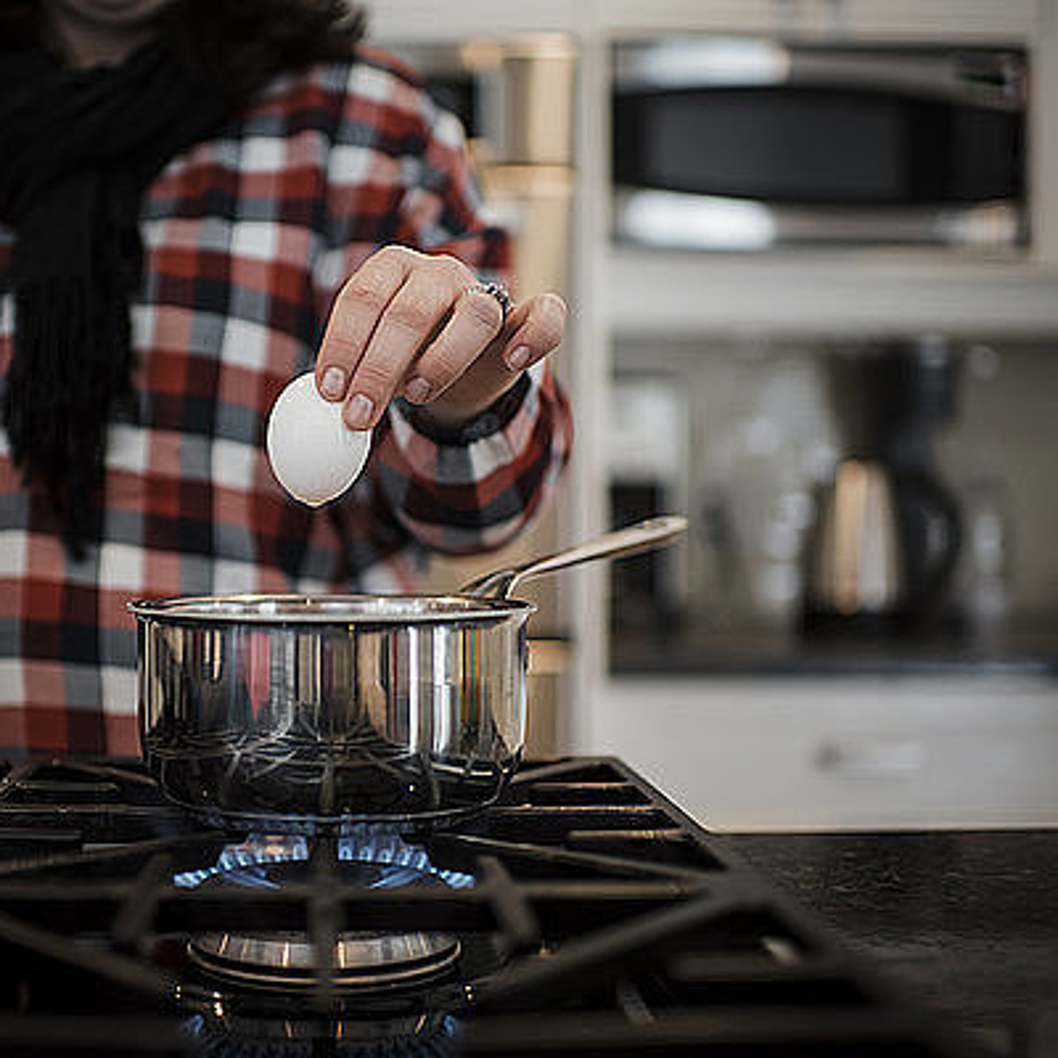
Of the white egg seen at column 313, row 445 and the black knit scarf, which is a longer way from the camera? black knit scarf
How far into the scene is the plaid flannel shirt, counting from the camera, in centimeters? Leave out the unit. 128
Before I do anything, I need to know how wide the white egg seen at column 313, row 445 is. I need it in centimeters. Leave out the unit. 5
